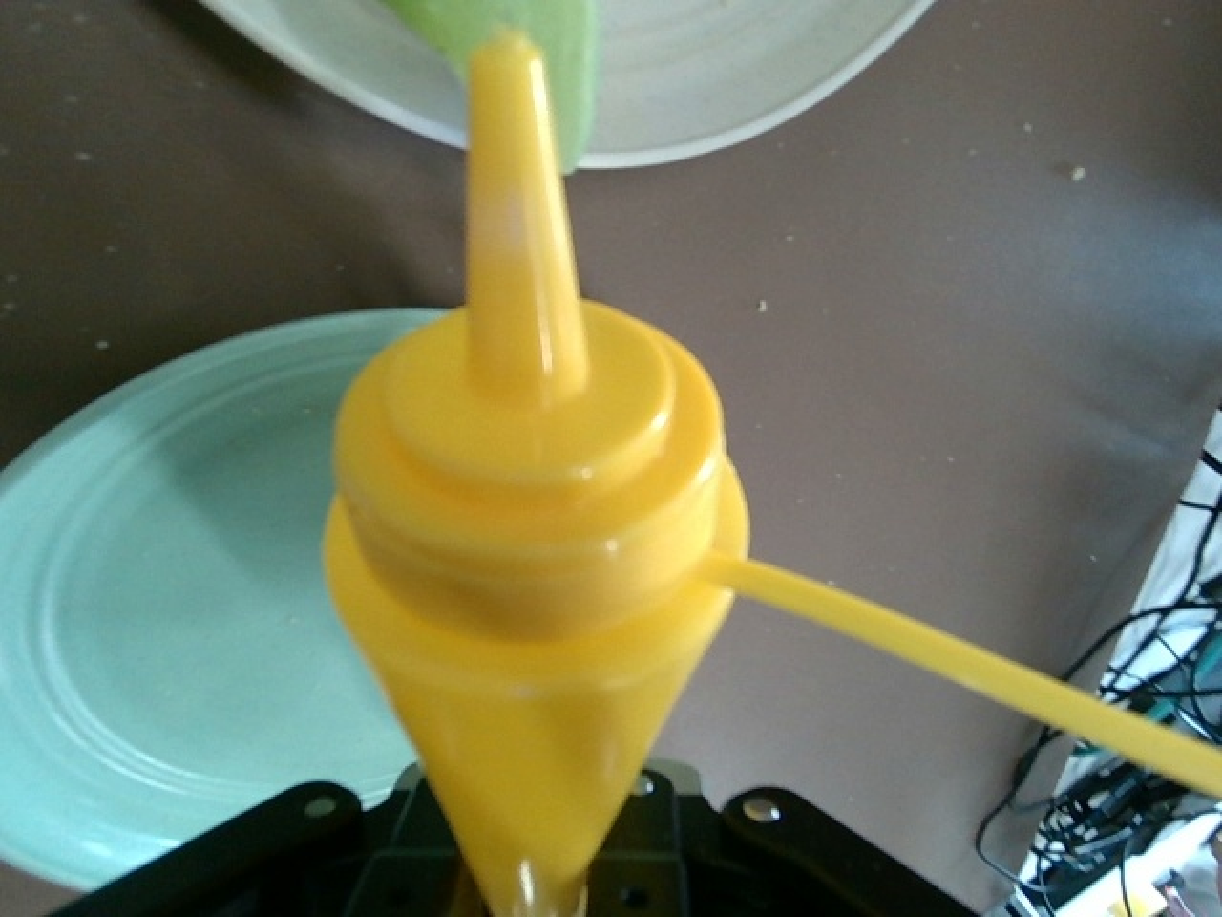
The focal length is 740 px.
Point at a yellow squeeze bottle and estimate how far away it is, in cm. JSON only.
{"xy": [537, 482], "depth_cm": 11.7}
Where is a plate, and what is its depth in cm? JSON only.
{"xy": [184, 679], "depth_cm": 19.5}
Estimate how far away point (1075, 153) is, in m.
0.242
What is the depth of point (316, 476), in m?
0.178
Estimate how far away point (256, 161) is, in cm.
14.1
